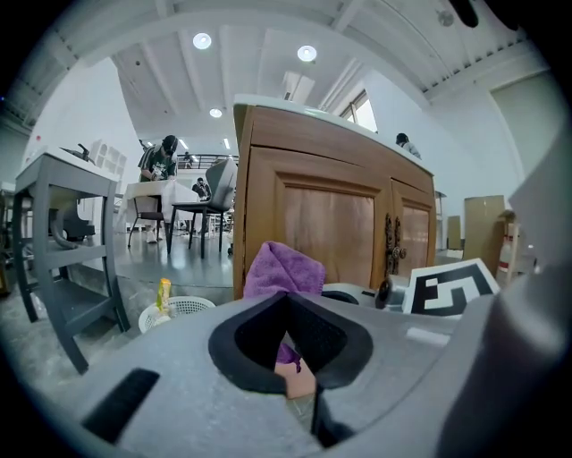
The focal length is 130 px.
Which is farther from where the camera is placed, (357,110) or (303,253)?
(357,110)

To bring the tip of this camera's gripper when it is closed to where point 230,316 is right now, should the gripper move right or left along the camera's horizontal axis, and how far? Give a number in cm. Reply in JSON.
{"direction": "left", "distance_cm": 4.1}

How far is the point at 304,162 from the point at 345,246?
0.146 meters

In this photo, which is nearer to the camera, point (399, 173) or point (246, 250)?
point (246, 250)

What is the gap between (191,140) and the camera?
182.79 inches

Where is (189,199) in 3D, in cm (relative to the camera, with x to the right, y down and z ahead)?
(-107.8, -30.2, 130.4)

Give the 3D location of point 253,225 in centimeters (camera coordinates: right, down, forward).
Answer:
(-4.1, 0.0, 16.7)

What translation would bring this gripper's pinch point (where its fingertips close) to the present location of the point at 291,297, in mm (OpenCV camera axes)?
(-4, 1, -14)

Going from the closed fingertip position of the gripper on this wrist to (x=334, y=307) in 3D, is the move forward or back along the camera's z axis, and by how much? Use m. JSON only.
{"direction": "back", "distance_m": 0.032}

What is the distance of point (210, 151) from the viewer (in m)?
5.213

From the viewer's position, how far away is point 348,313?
0.223 feet

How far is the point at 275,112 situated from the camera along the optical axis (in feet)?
0.561

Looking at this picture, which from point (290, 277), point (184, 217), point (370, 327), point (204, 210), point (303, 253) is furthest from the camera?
point (184, 217)

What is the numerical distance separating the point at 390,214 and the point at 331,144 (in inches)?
6.90

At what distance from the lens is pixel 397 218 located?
0.236 m

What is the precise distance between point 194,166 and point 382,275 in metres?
6.846

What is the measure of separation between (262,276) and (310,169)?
0.157 metres

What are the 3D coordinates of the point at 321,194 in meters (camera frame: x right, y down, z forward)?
(0.053, -0.048, 0.198)

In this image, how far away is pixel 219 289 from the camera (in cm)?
49.7

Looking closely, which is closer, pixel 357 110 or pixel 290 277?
pixel 290 277

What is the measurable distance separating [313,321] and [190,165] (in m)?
6.930

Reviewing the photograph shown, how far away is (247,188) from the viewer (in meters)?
0.165

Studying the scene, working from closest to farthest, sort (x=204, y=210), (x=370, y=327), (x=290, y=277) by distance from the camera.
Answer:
(x=370, y=327)
(x=290, y=277)
(x=204, y=210)

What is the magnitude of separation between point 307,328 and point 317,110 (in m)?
0.295

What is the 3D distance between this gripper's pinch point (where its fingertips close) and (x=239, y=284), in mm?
84

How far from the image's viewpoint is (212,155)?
5210 mm

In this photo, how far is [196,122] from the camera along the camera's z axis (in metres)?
4.285
